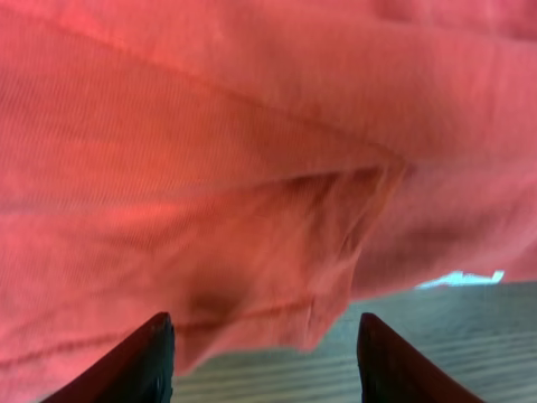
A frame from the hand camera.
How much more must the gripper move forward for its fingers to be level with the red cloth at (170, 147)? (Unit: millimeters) 32 millimeters
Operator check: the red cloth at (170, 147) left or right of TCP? Left
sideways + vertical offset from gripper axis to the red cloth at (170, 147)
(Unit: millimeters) 28 millimeters left / 40 millimeters up
